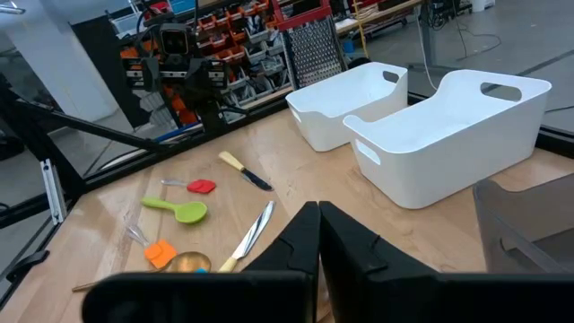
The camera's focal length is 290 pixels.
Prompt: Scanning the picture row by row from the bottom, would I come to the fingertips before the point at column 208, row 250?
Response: No.

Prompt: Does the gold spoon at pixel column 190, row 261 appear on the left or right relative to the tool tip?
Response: Left.

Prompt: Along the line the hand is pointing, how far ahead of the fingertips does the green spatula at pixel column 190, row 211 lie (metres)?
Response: 0.300 m.

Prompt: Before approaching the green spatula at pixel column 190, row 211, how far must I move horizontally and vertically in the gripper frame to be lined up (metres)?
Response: Left: 0.163 m, down: 0.172 m.

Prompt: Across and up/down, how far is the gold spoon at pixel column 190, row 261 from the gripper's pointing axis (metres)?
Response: Left: 0.132 m, down: 0.183 m.

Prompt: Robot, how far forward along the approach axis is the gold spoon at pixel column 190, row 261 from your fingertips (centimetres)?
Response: 19.7 cm.

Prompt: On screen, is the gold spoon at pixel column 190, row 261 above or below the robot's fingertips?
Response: Below.

